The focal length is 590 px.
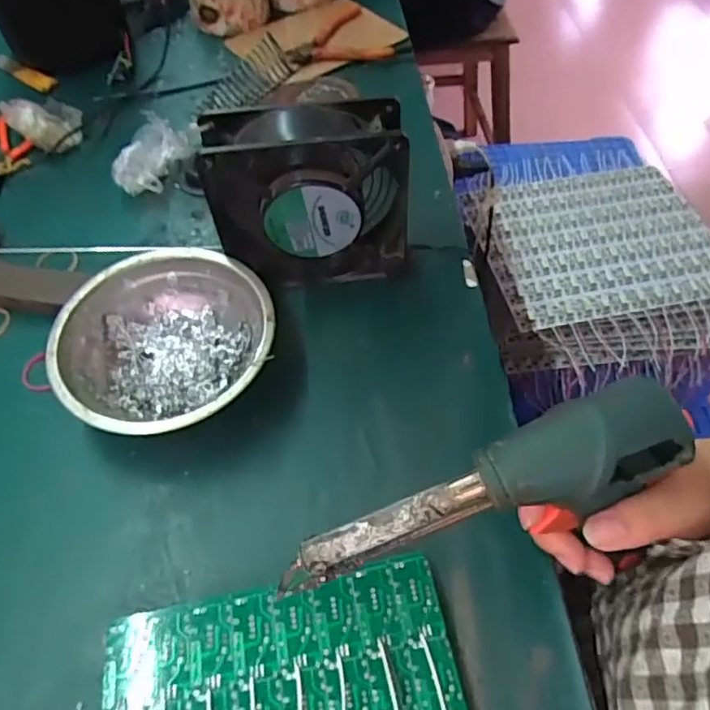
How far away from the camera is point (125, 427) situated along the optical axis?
0.32 meters

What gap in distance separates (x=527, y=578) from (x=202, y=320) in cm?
25.1

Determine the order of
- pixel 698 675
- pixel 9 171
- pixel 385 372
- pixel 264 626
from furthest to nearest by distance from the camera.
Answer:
pixel 9 171, pixel 385 372, pixel 264 626, pixel 698 675

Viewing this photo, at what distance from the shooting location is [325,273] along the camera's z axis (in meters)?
0.42

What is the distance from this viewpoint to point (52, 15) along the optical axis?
58.1cm

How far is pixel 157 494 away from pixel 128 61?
18.73 inches

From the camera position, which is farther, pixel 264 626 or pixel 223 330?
pixel 223 330

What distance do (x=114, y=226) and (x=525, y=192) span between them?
569 mm

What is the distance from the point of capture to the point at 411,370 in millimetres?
372

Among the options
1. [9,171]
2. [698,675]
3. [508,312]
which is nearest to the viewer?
[698,675]

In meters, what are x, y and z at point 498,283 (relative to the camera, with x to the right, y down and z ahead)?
(0.175, -0.088, 0.715)

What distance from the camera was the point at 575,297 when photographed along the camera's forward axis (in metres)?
0.70

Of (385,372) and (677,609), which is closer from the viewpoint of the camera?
(677,609)

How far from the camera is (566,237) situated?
2.489ft

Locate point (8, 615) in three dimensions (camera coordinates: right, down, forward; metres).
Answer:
(-0.170, 0.127, 0.302)

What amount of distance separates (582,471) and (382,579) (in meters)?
0.11

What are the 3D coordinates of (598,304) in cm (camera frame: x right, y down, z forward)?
(28.7, -6.0, 68.9)

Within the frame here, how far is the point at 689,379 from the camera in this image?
75.5cm

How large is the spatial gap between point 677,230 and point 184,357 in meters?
0.68

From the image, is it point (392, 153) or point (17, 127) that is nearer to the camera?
point (392, 153)

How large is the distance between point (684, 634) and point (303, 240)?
11.25 inches

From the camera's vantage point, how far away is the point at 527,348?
0.74 m

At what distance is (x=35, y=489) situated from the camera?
0.34 meters
